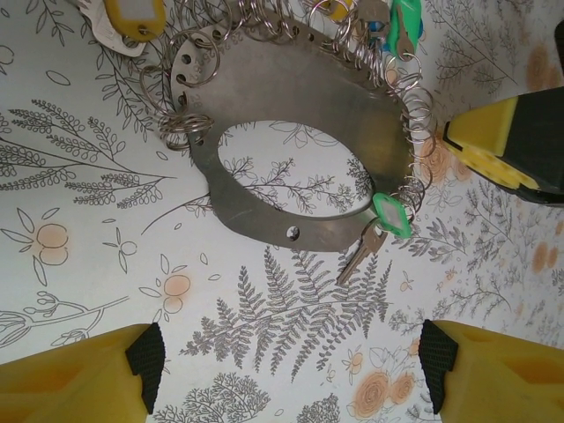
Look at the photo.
Query: Does the camera see the spot at (279,74) from a shorter distance than the counter at (88,263)? Return a boolean.
Result: False
Query: how far away is the spot at (315,278) from the camera in this shot
Answer in metres.
Result: 0.22 meters
Query: Hey, which is nearer the camera, the spot at (367,113) or the spot at (291,112)?
Result: The spot at (291,112)
Query: Which one is more distant from the lens: the spot at (170,329) or the spot at (404,370)?
Result: The spot at (404,370)
Query: what is distance of the spot at (389,77) to the camera
Answer in metres.
Result: 0.22 meters
Query: Estimate how far the counter at (88,263) lies from the spot at (170,329) in the physical scene. Answer in metres.
Result: 0.05 meters
Query: How far are the spot at (279,74) and the spot at (315,278) from each other in metres?
Result: 0.12 meters
